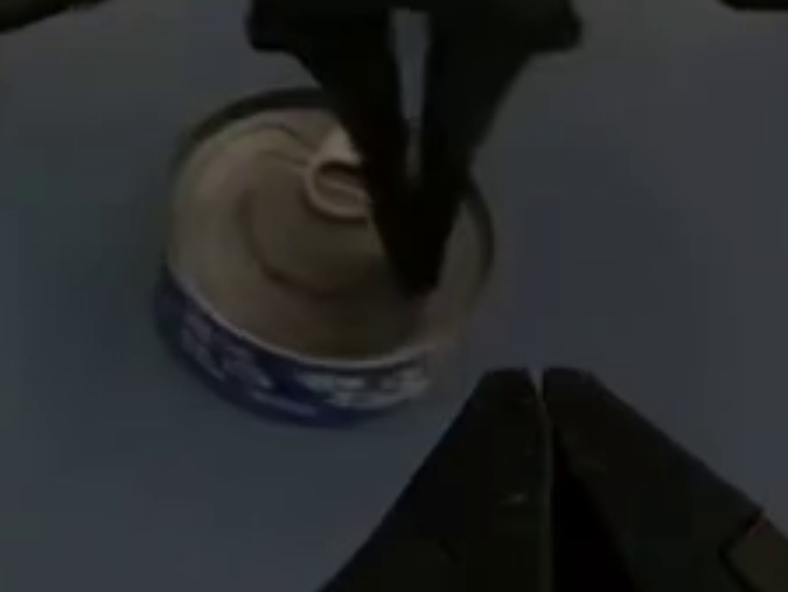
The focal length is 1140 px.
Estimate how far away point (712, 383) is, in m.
0.325
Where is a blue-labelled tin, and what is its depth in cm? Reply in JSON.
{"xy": [313, 271], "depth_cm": 27.6}
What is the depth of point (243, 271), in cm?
27.4
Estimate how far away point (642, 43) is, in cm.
40.9
